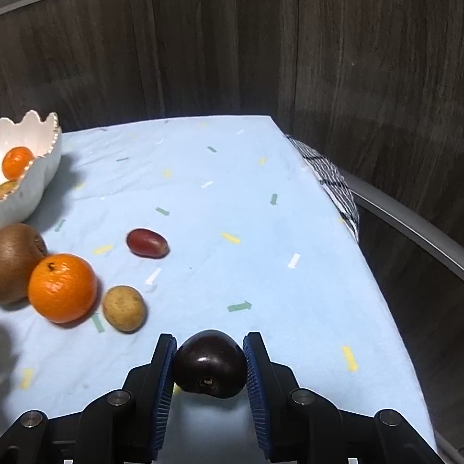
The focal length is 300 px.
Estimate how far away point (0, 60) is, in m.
0.347
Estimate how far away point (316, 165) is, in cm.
28.7
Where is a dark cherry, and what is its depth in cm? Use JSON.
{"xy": [210, 365], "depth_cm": 10.1}
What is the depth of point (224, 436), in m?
0.128
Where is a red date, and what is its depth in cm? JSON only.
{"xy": [144, 242], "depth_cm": 20.6}
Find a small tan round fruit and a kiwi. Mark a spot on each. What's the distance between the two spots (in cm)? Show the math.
Small tan round fruit: pixel (123, 302), depth: about 16.3 cm
Kiwi: pixel (6, 261), depth: about 16.6 cm
Offset in the image plane: about 9.1 cm
Depth offset = 16.6 - 16.3 = 0.3 cm
Straight-line distance = sqrt(offset in the image plane^2 + depth offset^2) = sqrt(9.1^2 + 0.3^2) = 9.1 cm
